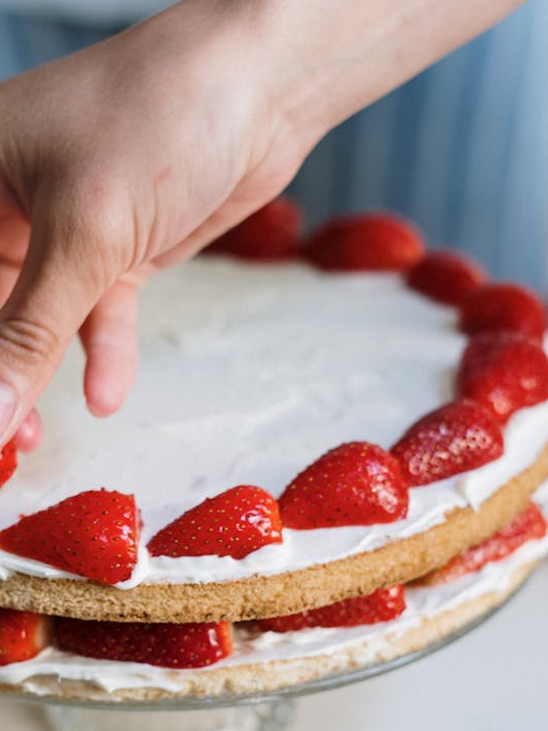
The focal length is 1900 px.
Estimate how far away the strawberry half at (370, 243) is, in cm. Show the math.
Edges: (304, 244), (425, 245)
Physical size: about 4.4 cm
Apparent size = sqrt((425 - 304)^2 + (245 - 244)^2) = 121 px
Distance = focal length * physical size / apparent size = 1900 * 4.4 / 121 = 69.1 cm
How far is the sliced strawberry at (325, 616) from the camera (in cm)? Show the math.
Edges: (258, 628), (405, 601)
Physical size: about 4.3 cm
Apparent size = sqrt((405 - 258)^2 + (628 - 601)^2) = 149 px
Distance = focal length * physical size / apparent size = 1900 * 4.3 / 149 = 54.8 cm
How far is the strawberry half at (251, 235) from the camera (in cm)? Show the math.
Edges: (205, 253), (286, 197)
Physical size: about 3.7 cm
Apparent size = sqrt((286 - 205)^2 + (253 - 197)^2) = 98 px
Distance = focal length * physical size / apparent size = 1900 * 3.7 / 98 = 71.7 cm
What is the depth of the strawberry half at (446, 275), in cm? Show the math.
Edges: (418, 260), (477, 290)
Physical size: about 2.3 cm
Apparent size = sqrt((477 - 418)^2 + (290 - 260)^2) = 66 px
Distance = focal length * physical size / apparent size = 1900 * 2.3 / 66 = 66.2 cm
